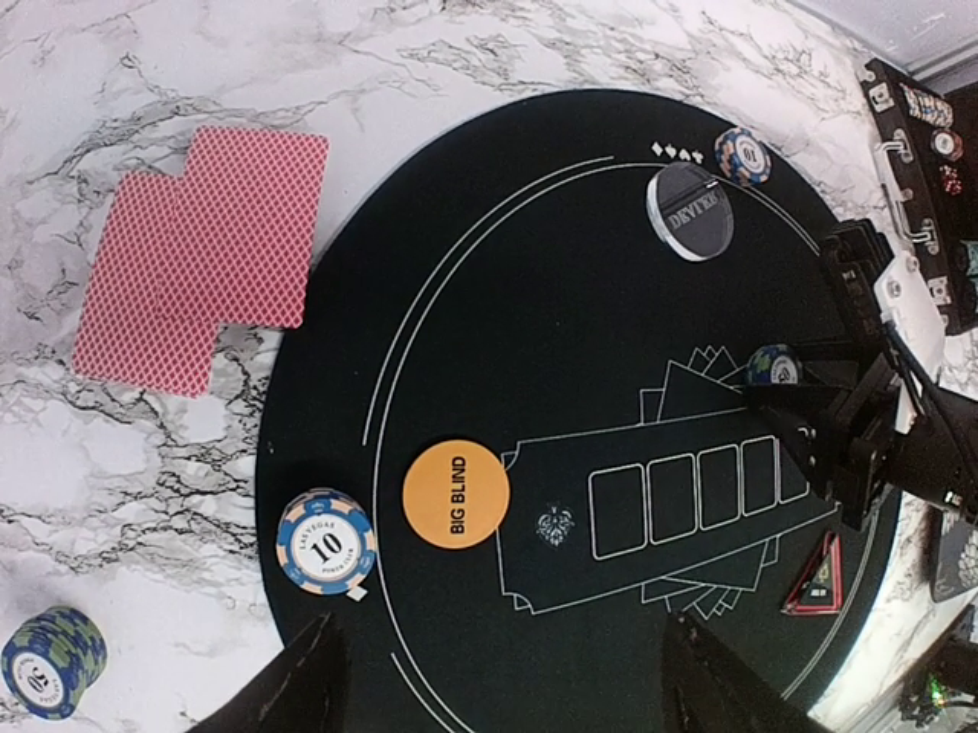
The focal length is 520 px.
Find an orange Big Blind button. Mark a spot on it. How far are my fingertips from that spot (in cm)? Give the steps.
Where the fingertips would meet: pixel (503, 644), depth ≈ 9.3 cm
Orange Big Blind button: pixel (456, 484), depth ≈ 22.5 cm
Ahead = object depth - fingertip depth = 22.5 - 9.3 = 13.2 cm
Right of the fingertips ≈ -2.0 cm
Down from the fingertips ≈ -0.5 cm
Distance = √(ahead² + right² + down²) = √(13.2² + (-2.0)² + (-0.5)²) = 13.4 cm
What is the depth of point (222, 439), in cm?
19.8
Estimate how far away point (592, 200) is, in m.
0.261
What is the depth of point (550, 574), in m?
0.239
